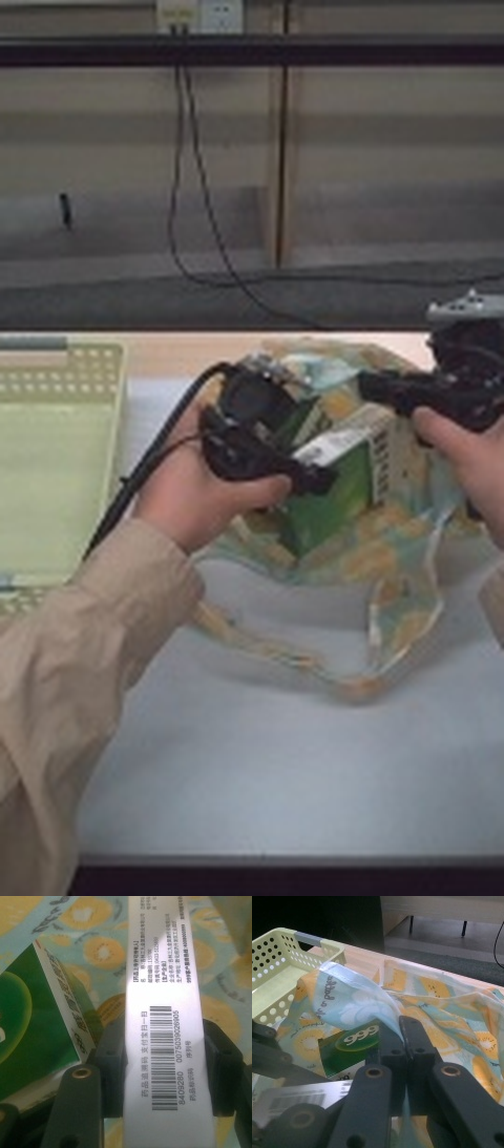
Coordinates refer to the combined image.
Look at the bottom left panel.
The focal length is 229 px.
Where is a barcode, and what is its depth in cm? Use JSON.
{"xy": [162, 1026], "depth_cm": 8.1}
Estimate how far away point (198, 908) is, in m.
0.312
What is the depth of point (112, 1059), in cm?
7.2
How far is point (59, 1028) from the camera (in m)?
0.107
